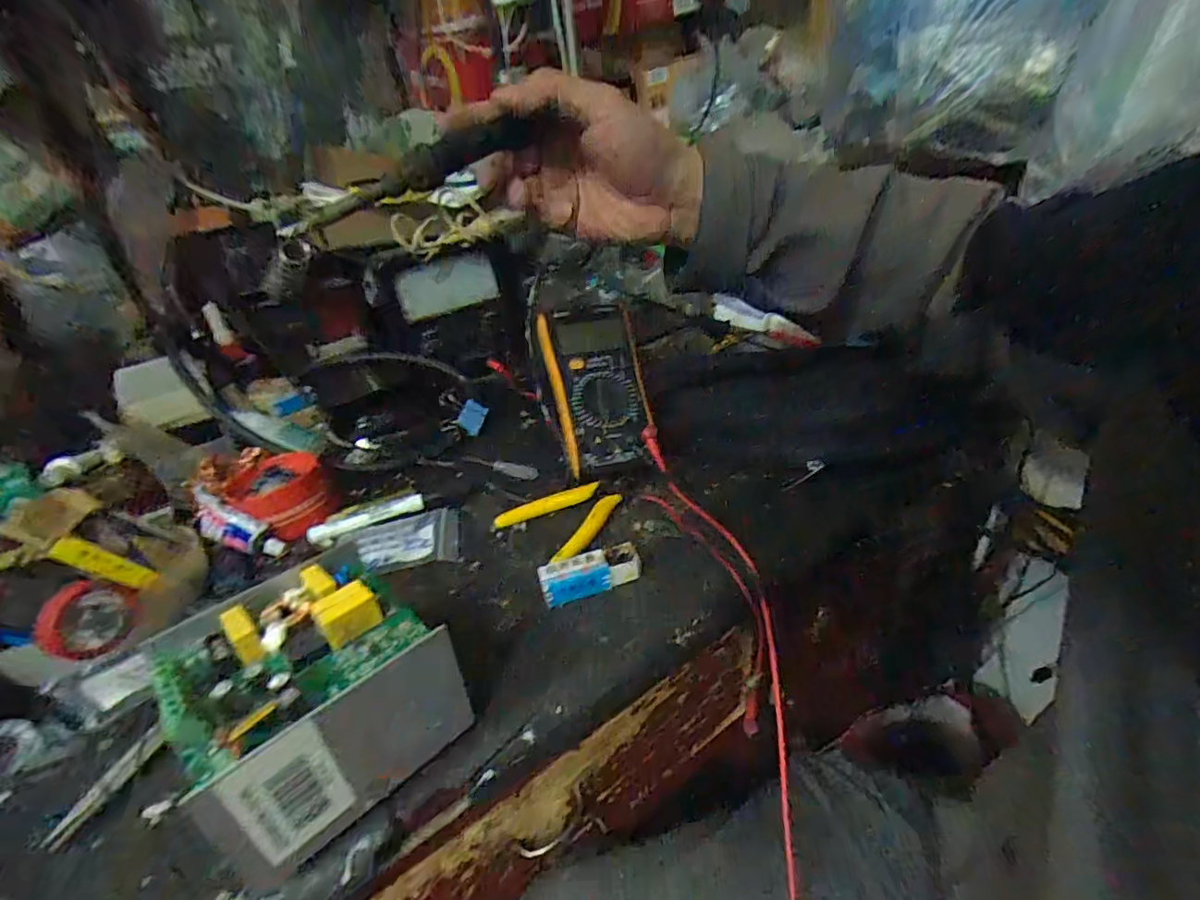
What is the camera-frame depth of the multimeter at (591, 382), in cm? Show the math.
Edge pixels: (577, 306), (614, 470)
Actual size parallel to the image plane ≈ 15.3 cm
Size in the image = sqrt((614 - 577)^2 + (470 - 306)^2) = 168 px
Focal length ≈ 540 px
Distance = focal length * actual size / size in the image = 540 * 15.3 / 168 = 49.2 cm
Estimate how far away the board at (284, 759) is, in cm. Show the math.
Edge pixels: (184, 818), (447, 630)
Actual size parallel to the image plane ≈ 16.5 cm
Size in the image = sqrt((447 - 184)^2 + (818 - 630)^2) = 323 px
Distance = focal length * actual size / size in the image = 540 * 16.5 / 323 = 27.6 cm
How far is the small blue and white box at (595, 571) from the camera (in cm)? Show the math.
Edge pixels: (540, 590), (640, 558)
Actual size parallel to the image plane ≈ 7.2 cm
Size in the image = sqrt((640 - 540)^2 + (590 - 558)^2) = 105 px
Distance = focal length * actual size / size in the image = 540 * 7.2 / 105 = 37.0 cm
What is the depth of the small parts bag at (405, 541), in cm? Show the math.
Edge pixels: (349, 539), (459, 520)
Actual size parallel to the image plane ≈ 9.1 cm
Size in the image = sqrt((459 - 349)^2 + (539 - 520)^2) = 112 px
Distance = focal length * actual size / size in the image = 540 * 9.1 / 112 = 43.9 cm
